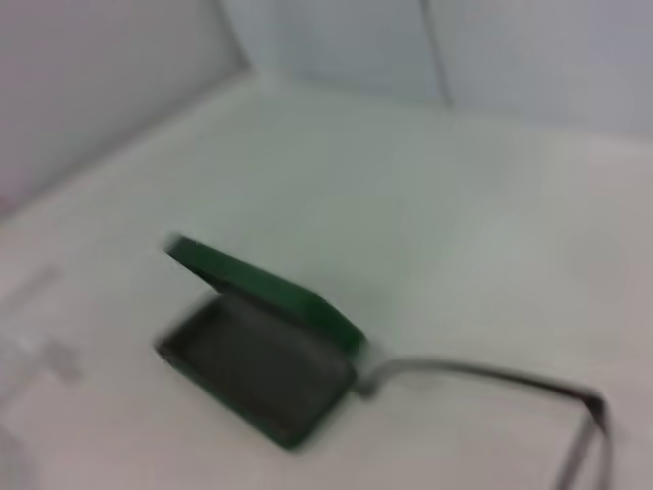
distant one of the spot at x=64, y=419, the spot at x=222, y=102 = spot at x=222, y=102
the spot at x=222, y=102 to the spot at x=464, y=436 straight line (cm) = 63
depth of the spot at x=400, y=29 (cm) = 61
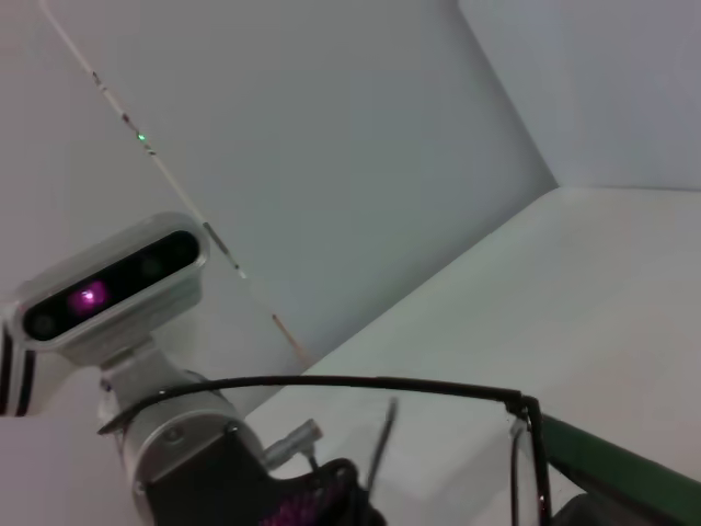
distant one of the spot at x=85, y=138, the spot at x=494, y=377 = spot at x=85, y=138
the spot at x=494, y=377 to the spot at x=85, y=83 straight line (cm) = 46
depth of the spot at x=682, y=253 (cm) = 56
